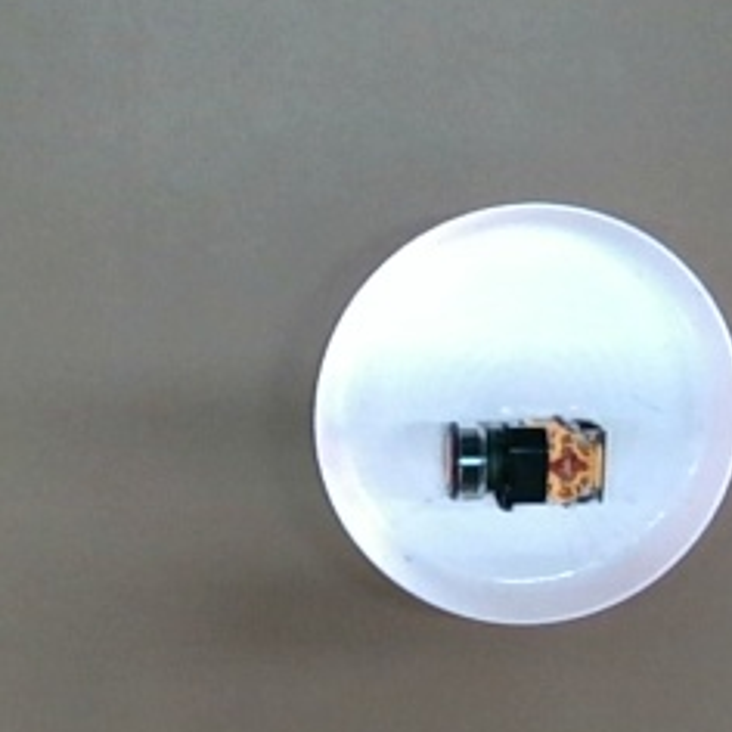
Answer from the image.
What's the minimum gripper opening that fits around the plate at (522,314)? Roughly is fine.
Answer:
0.19 metres
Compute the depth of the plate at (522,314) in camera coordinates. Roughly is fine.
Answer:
0.52 metres
